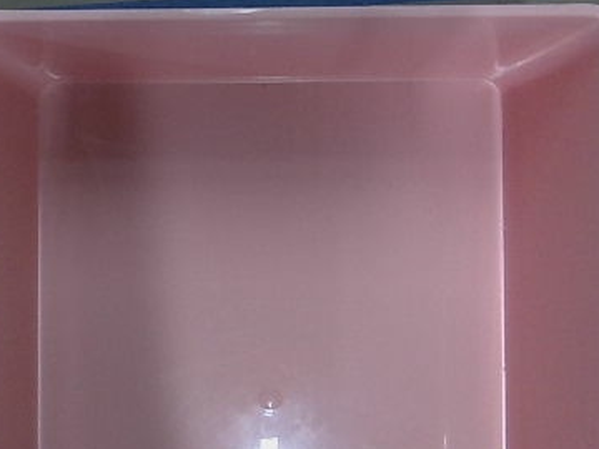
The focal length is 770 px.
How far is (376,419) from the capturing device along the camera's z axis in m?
0.382

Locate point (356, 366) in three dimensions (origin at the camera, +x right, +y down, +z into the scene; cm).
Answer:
(2.7, 6.8, 38.0)

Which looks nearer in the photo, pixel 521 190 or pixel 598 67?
pixel 598 67

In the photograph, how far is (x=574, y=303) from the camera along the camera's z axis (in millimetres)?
321

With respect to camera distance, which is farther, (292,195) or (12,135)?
(292,195)

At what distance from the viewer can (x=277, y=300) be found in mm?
376

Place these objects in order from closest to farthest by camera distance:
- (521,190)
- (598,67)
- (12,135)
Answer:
(598,67), (12,135), (521,190)

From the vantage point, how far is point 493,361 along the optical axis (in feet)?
1.264

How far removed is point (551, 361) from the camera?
0.342 m

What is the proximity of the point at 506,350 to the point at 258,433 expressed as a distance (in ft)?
0.411

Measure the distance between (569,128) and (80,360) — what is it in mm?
244

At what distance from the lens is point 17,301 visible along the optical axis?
342 millimetres

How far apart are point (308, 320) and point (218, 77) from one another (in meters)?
0.125

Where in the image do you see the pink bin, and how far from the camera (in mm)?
[277,328], 377 mm

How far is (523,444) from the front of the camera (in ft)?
1.228

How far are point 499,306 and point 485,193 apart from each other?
5.5 centimetres

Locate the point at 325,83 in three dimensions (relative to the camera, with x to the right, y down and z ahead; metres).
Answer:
(0.012, -0.068, 0.373)

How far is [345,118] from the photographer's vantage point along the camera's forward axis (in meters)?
0.375
